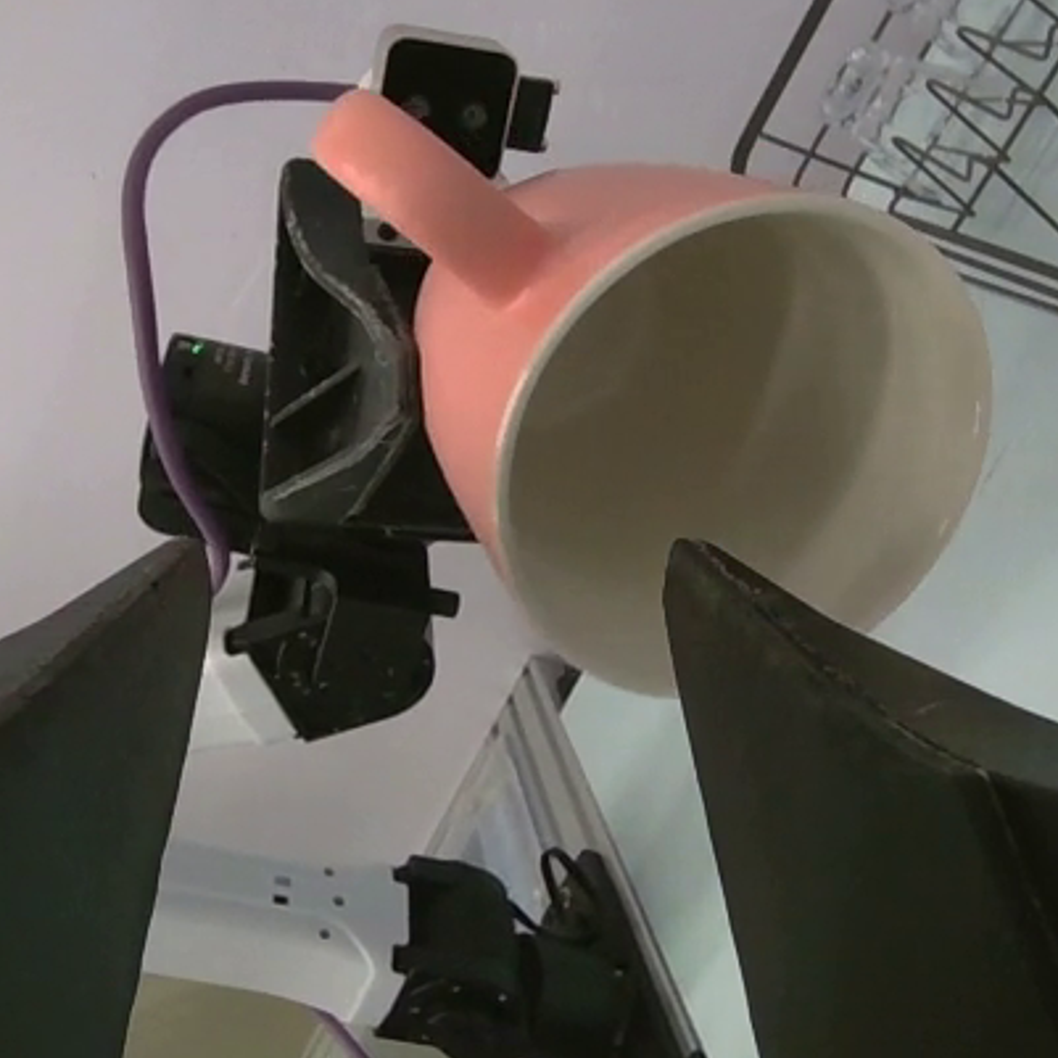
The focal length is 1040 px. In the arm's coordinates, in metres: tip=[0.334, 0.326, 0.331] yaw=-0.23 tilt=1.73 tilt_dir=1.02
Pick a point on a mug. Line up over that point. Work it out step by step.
Mug: pixel (740, 365)
Going straight down, the gripper lands at: (501, 582)
Gap right in the picture ~ 0.029 m
Gap up in the picture ~ 0.056 m
Picture right, in the arm's axes = (cos(yaw), sin(yaw)) = (cos(-0.23), sin(-0.23)) = (0.974, -0.228)
Picture up, in the arm's axes = (-sin(yaw), cos(yaw)) = (0.228, 0.974)
Move = gap right * picture right + gap up * picture up = 0.029 * (0.974, -0.228) + 0.056 * (0.228, 0.974) = (0.041, 0.048) m
Target = tip + move = (0.334, 0.326) + (0.041, 0.048) = (0.375, 0.374) m
Distance to move = sqrt(0.041**2 + 0.048**2) = 0.063 m
Lined up before the move (within 0.02 m)? 0.063 >= 0.02, so no
